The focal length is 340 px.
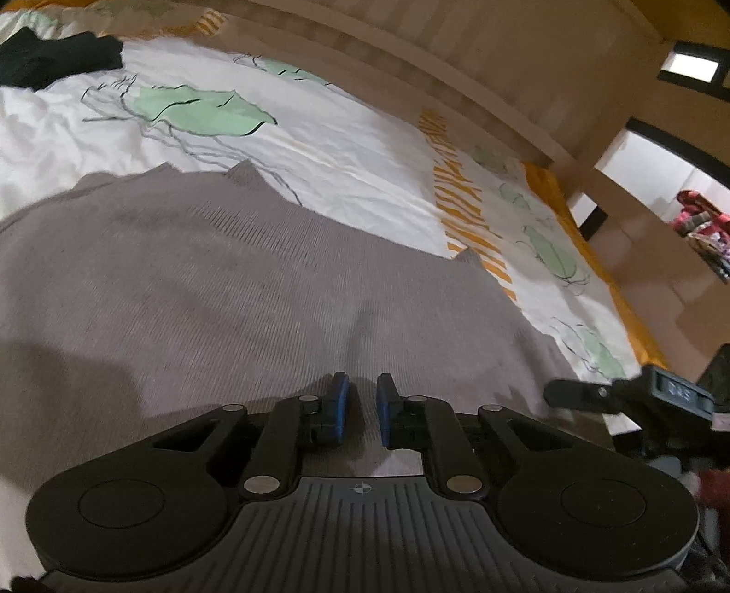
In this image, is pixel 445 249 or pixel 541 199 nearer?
pixel 445 249

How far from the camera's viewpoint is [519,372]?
21.2cm

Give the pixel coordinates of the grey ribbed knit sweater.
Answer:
(237, 283)

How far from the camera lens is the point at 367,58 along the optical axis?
3.146 ft

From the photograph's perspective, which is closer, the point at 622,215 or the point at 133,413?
the point at 133,413

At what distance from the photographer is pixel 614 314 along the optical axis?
0.519m

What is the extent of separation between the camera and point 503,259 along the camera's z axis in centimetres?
43.7

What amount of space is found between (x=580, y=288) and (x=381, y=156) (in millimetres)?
421

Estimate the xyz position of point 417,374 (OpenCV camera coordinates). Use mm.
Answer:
(28, 41, 173)

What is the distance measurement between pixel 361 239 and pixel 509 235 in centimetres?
37.3

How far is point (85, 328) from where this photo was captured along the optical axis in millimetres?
113

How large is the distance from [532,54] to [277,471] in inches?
53.30

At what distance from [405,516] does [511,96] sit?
1.311 m

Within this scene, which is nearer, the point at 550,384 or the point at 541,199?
the point at 550,384

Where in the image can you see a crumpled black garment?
(52, 58)

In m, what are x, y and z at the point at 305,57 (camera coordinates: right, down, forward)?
(-0.181, -0.746, 0.864)

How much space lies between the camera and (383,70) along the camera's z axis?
982 millimetres

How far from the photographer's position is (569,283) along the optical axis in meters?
0.539

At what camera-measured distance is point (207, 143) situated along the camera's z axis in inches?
12.15
